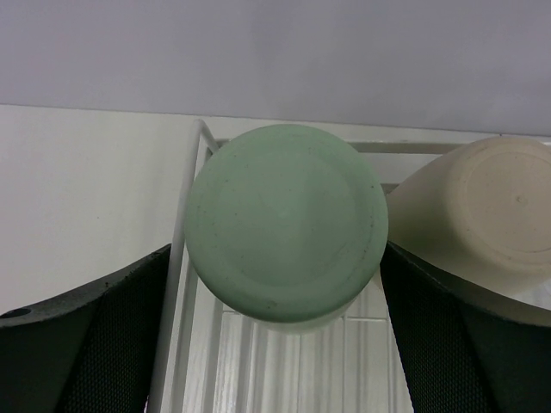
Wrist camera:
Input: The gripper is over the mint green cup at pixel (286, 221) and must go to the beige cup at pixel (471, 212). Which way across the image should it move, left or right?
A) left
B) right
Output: B
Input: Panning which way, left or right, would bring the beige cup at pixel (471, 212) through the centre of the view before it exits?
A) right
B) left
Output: A
